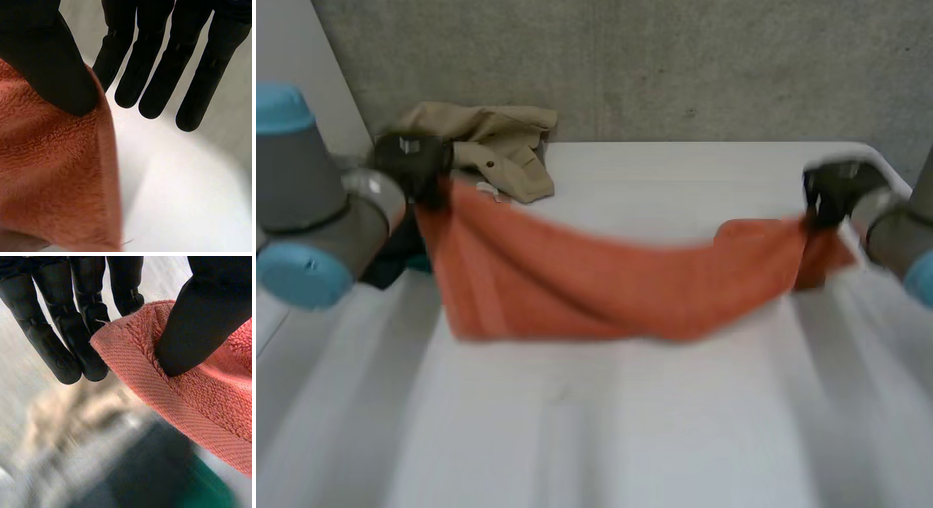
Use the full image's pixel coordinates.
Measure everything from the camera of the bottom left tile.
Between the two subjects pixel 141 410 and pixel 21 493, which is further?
pixel 141 410

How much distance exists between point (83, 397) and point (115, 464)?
0.867 ft

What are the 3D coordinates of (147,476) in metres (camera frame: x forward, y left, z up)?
(0.198, -0.020, -0.092)

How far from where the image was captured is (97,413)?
1.346 feet

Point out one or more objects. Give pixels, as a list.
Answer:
- orange-red terry towel (221, 408)

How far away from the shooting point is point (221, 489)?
19.7 cm

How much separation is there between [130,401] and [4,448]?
39.9cm

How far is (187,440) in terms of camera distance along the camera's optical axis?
0.229 metres

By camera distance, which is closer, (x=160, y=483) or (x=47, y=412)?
(x=160, y=483)

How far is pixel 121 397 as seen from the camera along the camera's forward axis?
0.387 m

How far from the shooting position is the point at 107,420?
0.411 m

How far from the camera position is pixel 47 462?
25.9 centimetres

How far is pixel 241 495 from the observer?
19.2cm

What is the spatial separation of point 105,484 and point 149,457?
2.07 inches

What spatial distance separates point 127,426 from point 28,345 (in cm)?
35.3

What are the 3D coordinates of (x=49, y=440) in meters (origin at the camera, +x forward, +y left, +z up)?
(0.409, 0.155, -0.119)

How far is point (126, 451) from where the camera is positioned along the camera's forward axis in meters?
0.241
